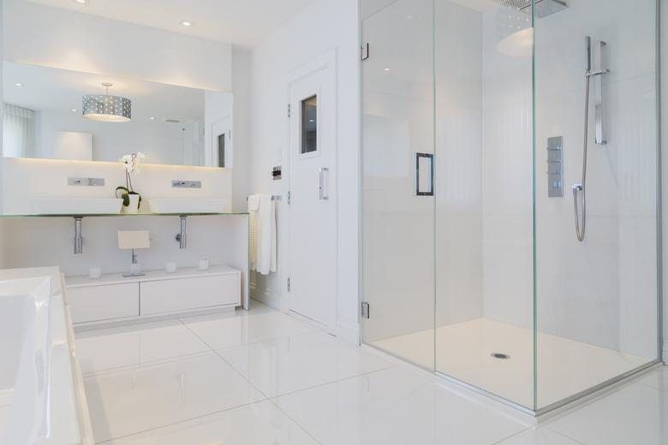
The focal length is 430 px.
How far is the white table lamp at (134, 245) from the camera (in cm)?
370.7
